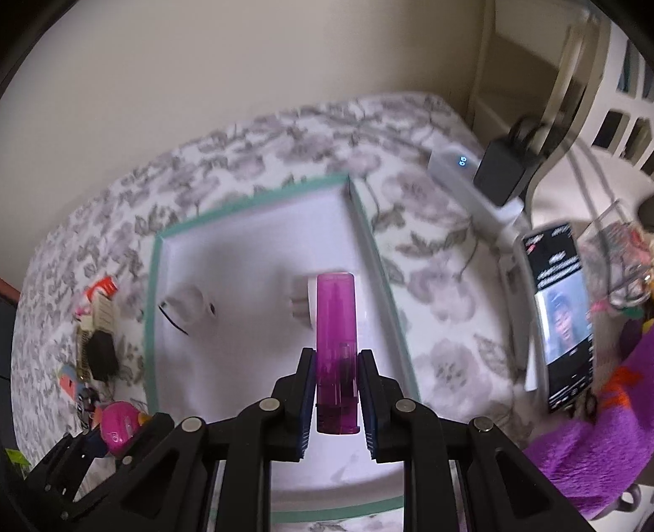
Operator: Could you figure out which of the purple tube @ [334, 341] and the point at [295, 429] is farther away?
Options: the point at [295, 429] | the purple tube @ [334, 341]
Robot: the purple tube @ [334, 341]
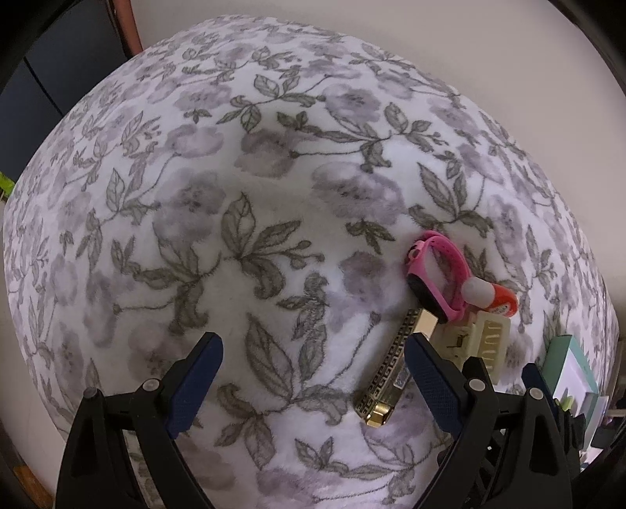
Operator: Could you figure out which of the gold harmonica @ [395, 368] and the point at [129, 127] is farther away?
Options: the point at [129, 127] | the gold harmonica @ [395, 368]
Robot: the point at [129, 127]
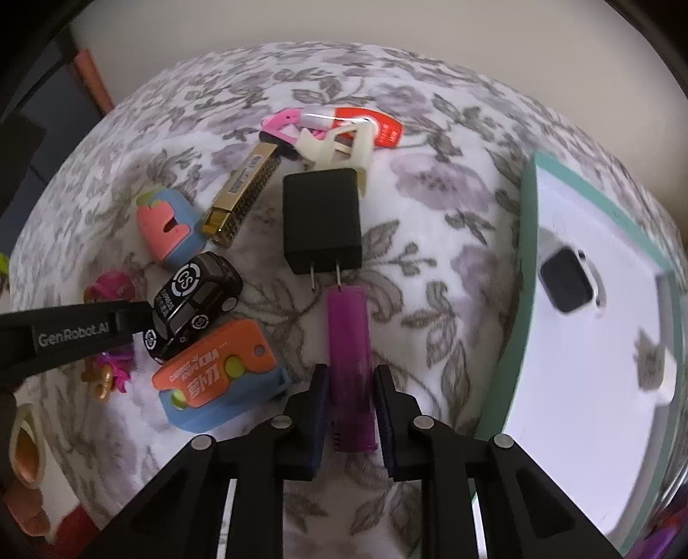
Operator: Could you figure out which of the black wall charger @ [321, 219] and the red tube @ [379, 123] is farther away?
Options: the black wall charger | the red tube
Robot: the red tube
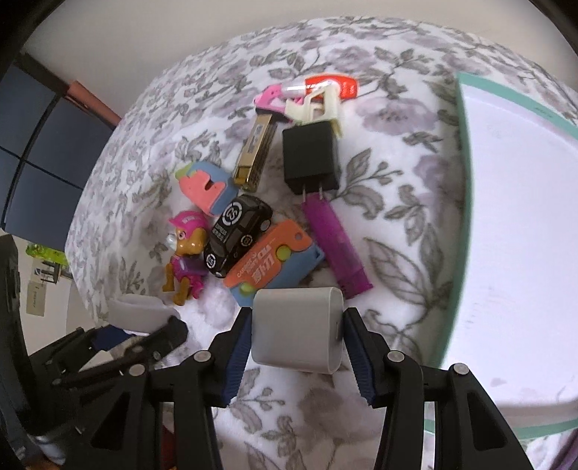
Operator: Could you figure out which of the white adapter-like block @ [297, 331] and the black plug @ [310, 157] is farther away?
Options: the black plug | the white adapter-like block
Robot: the black plug
